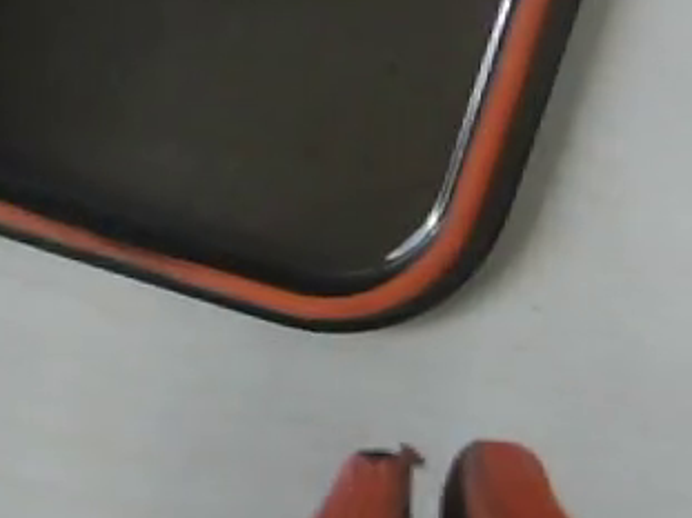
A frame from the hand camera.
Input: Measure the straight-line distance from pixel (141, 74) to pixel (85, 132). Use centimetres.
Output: 1.9 cm
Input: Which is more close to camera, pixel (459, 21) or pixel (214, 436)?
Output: pixel (459, 21)
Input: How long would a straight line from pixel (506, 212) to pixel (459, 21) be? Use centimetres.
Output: 4.1 cm
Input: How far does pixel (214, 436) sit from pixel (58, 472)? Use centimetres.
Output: 4.2 cm
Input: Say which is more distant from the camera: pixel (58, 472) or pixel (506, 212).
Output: pixel (58, 472)
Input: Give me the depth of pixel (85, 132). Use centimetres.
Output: 24.8 cm
